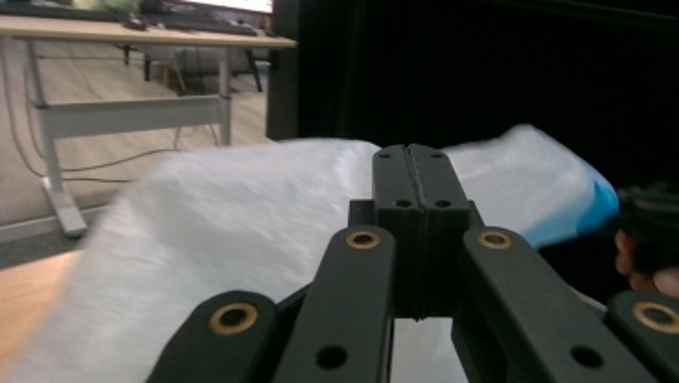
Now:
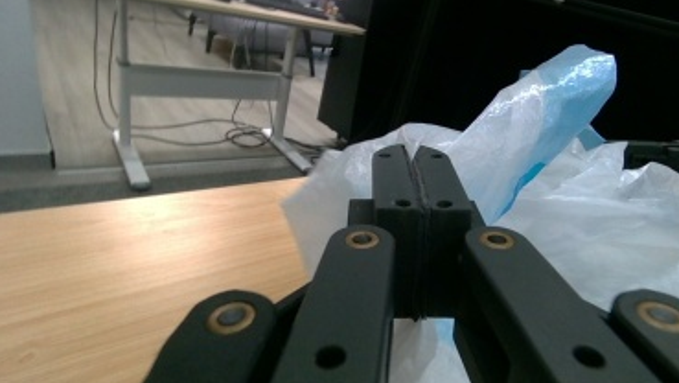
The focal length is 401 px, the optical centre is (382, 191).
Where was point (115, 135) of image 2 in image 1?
[45, 182]
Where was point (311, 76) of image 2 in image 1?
[259, 91]
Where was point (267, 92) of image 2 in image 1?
[207, 116]
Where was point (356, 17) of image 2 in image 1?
[285, 30]
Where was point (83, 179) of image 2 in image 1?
[11, 235]
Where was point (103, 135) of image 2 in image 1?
[33, 183]
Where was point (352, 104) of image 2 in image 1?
[295, 117]
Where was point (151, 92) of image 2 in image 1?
[79, 133]
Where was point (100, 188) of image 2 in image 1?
[31, 242]
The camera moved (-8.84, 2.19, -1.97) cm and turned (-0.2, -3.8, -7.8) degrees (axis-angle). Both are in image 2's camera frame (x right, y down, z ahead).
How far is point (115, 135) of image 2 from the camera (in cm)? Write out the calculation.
Match in image 1: (45, 182)
Lens distortion: small
With the camera's turn undone = (45, 182) rotated by (0.2, 3.8, 7.8) degrees = (92, 139)
Disparity in x = 92 - 115 = -23 px
Pixels from centre = 92 - 382 = -290 px
Depth = (focal length * move right - pixels from centre * move ahead) / disparity = (401 * (-8.84) - (-290) * (-1.97)) / (-23) = (-3544.84 - 571.3) / (-23) = -4116.14 / (-23) = 179.0 cm
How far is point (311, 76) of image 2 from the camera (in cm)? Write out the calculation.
Match in image 1: (259, 91)
Lens distortion: small
With the camera's turn undone = (259, 91) rotated by (0.2, 3.8, 7.8) degrees = (302, 77)
Disparity in x = 302 - 311 = -9 px, too small to triangulate
Estimated depth ~ 364.5 cm
